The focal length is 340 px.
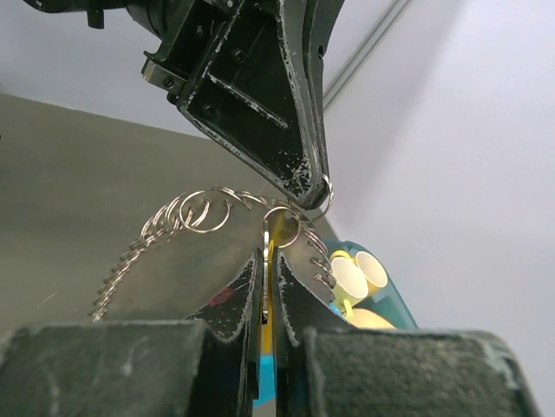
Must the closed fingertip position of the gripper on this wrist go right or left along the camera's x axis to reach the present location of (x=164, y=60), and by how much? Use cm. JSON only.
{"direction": "left", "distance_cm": 5.1}

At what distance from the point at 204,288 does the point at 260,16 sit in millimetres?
135

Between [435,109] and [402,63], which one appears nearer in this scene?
[435,109]

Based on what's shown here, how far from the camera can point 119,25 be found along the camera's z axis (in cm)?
61.1

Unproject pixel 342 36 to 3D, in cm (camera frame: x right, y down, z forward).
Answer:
(15.9, -42.7, 82.8)

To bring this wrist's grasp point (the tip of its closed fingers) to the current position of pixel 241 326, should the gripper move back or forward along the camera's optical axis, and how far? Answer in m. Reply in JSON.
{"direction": "back", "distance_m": 0.075}

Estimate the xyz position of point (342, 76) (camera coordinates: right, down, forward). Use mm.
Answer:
(176, -361, 911)

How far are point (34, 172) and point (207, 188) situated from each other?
302 mm

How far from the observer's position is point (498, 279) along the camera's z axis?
63.5 cm

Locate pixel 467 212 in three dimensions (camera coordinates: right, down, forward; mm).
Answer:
(385, 2, 681)

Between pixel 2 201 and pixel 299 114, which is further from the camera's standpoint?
pixel 2 201

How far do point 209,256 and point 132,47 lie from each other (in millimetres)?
639

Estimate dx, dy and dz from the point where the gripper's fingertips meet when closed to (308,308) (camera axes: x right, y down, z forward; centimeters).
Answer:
(1.2, 0.5, -6.0)

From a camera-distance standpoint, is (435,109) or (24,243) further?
(435,109)

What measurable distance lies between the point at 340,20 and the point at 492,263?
24.60 inches

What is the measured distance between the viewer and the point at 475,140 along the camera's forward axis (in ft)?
2.223

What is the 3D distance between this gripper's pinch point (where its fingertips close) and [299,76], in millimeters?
82

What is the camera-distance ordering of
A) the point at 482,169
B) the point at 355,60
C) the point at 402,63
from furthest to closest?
the point at 355,60 > the point at 402,63 > the point at 482,169

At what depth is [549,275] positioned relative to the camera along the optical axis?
0.580m

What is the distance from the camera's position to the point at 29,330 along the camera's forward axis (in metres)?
0.034

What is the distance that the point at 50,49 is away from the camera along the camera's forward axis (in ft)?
1.965

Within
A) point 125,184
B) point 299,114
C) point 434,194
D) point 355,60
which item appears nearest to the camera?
point 299,114

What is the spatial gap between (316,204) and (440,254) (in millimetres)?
659

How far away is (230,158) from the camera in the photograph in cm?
84.0

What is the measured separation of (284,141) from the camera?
6.08 inches

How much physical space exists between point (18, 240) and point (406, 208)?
720 millimetres

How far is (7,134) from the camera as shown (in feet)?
1.728
